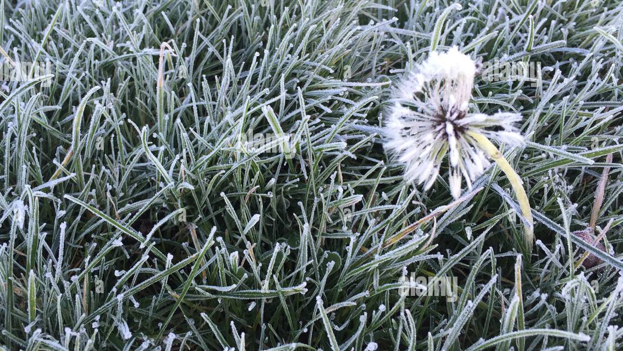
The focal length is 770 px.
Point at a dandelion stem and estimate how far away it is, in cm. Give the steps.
Position in the image: (511, 179)
Endpoints: (475, 131), (533, 243)
Size in the image = √((533 − 475)² + (243 − 131)²) = 126 px
Actual size ≈ 3.6 cm
Depth = focal length × actual size ÷ size in the image = 770 × 3.6 ÷ 126 = 22.0 cm
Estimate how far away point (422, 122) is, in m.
0.224
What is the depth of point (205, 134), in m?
0.282
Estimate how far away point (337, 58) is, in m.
0.311
